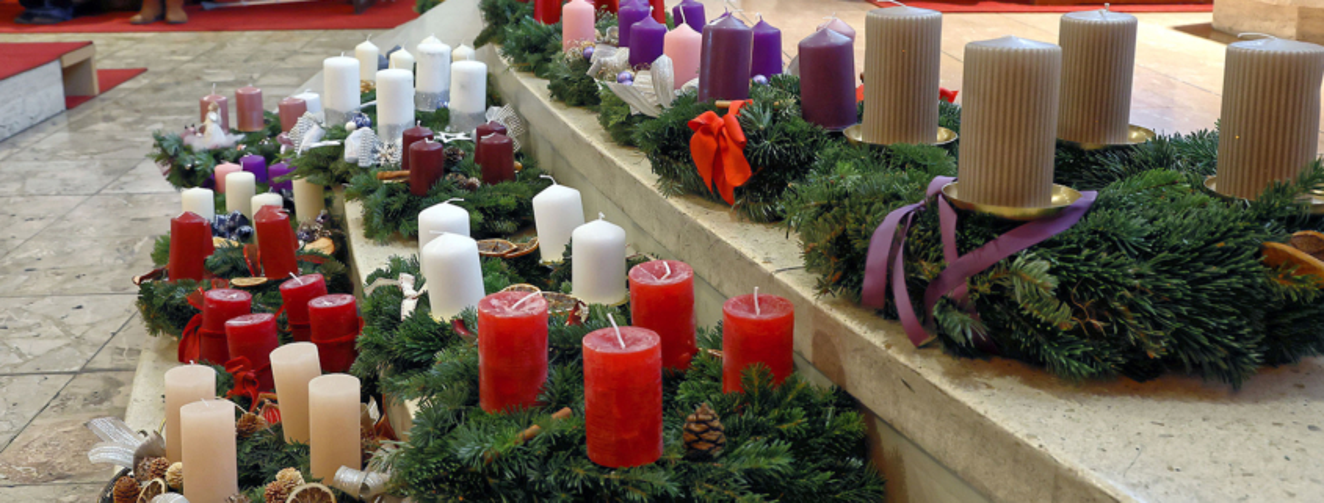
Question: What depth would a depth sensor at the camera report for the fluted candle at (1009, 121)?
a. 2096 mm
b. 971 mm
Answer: b

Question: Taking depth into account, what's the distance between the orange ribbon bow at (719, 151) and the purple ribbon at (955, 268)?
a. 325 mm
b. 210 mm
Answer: a

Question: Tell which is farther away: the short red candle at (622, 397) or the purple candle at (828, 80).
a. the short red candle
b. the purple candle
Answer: b

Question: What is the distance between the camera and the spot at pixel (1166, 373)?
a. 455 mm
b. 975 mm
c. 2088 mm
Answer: b

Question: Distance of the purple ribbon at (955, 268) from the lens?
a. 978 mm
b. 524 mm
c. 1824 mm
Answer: a

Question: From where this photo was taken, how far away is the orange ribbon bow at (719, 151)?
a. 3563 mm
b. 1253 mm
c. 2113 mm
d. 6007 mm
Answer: b

